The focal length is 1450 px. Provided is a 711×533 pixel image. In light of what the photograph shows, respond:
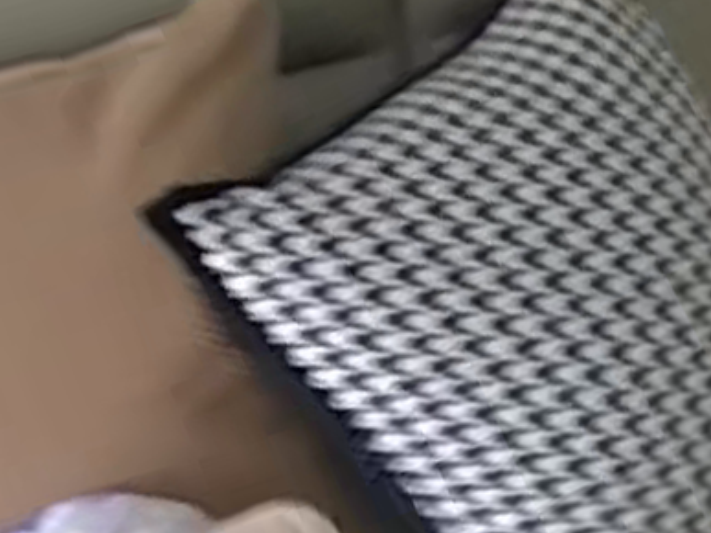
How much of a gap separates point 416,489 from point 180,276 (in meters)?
0.220

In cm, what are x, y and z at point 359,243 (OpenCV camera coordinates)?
(0.3, -1.6, 97.9)

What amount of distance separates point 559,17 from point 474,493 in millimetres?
381

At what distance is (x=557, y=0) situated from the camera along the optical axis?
114.3cm

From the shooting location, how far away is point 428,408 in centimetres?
100.6

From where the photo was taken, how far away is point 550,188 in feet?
3.401

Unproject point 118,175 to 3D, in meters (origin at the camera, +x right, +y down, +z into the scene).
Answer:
(-0.158, -0.061, 0.974)

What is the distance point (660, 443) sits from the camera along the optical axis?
103.4 centimetres

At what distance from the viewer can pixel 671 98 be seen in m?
1.127

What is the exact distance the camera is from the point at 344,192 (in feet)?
3.316

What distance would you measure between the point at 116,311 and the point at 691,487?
42.8cm

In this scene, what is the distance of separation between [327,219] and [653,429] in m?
0.278

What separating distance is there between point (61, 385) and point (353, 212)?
0.829ft

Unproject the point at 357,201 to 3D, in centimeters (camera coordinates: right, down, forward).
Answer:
(0.2, -4.5, 99.4)

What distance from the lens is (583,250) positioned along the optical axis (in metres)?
1.024

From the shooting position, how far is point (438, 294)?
993 millimetres

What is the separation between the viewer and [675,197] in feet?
3.537

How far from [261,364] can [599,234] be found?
0.853ft
